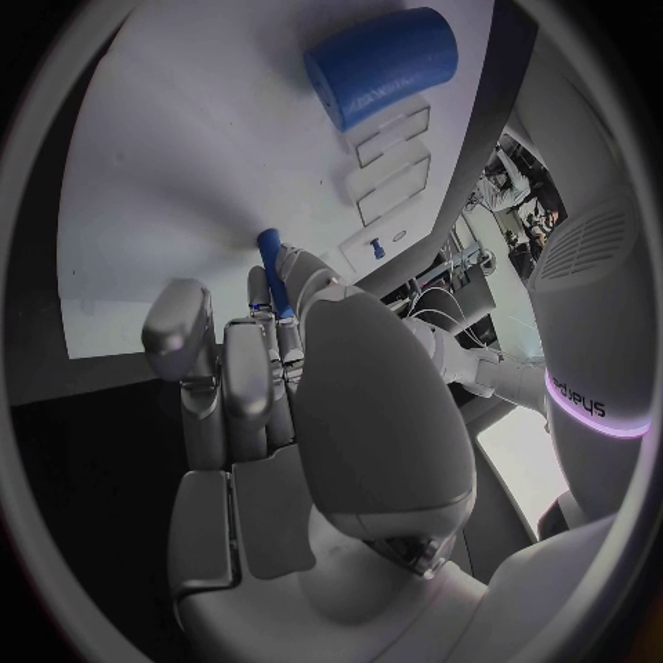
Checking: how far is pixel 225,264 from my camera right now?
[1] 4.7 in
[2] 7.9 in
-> [1] 4.7 in
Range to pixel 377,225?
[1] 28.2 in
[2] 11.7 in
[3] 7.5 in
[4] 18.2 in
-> [3] 7.5 in
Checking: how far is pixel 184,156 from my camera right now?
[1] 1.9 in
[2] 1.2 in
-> [1] 1.9 in
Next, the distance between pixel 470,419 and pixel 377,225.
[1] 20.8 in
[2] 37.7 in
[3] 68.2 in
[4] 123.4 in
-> [4] 123.4 in
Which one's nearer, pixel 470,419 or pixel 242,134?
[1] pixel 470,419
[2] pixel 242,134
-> [2] pixel 242,134
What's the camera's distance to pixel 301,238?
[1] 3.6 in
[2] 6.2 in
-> [2] 6.2 in
